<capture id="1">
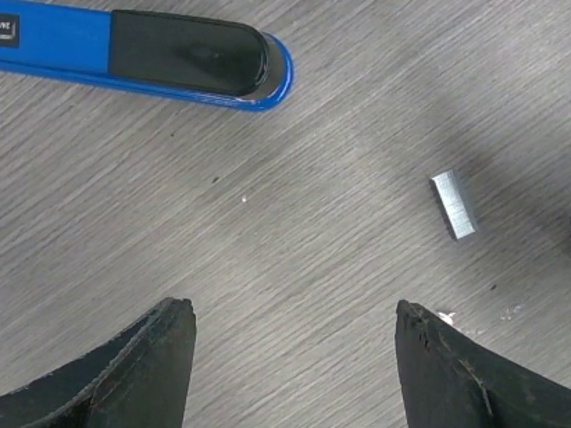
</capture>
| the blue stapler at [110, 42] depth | 0.21 metres |
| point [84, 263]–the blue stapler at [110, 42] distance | 0.12 metres |
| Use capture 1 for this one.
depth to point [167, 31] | 0.21 metres |
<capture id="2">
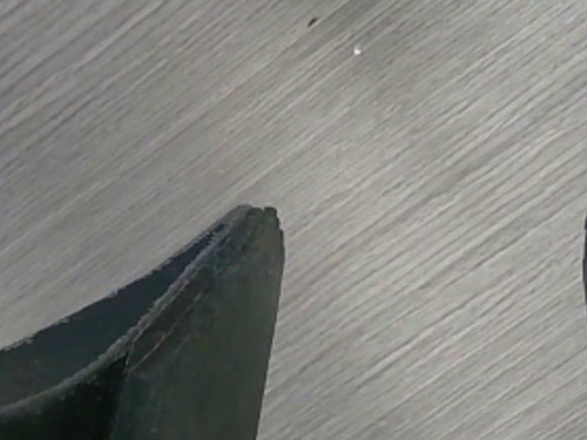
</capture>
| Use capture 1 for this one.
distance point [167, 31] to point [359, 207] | 0.13 metres |
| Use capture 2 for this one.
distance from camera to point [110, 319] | 0.10 metres |
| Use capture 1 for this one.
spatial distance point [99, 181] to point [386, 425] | 0.20 metres |
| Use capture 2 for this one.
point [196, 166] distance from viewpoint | 0.29 metres |
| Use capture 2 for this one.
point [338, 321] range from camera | 0.31 metres |
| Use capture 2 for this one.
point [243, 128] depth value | 0.28 metres |
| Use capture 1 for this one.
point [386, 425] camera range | 0.30 metres |
